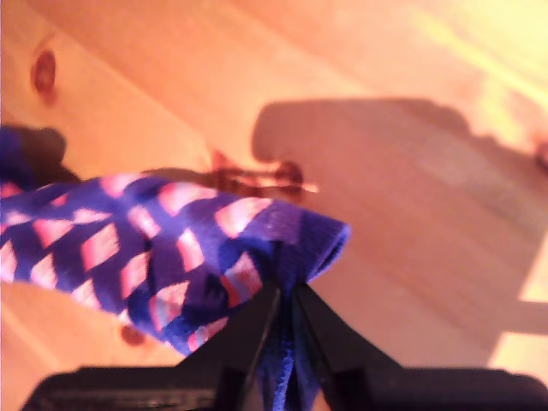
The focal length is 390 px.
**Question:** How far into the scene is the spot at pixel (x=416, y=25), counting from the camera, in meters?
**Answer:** About 0.167 meters

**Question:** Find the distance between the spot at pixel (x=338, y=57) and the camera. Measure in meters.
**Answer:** About 0.174 meters

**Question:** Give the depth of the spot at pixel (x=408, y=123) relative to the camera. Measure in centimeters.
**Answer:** About 16.5 centimeters

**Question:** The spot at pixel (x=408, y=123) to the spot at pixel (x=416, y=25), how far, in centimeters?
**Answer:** About 4.2 centimeters

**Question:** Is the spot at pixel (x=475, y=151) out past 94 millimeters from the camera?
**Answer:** Yes

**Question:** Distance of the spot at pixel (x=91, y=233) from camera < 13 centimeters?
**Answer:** No

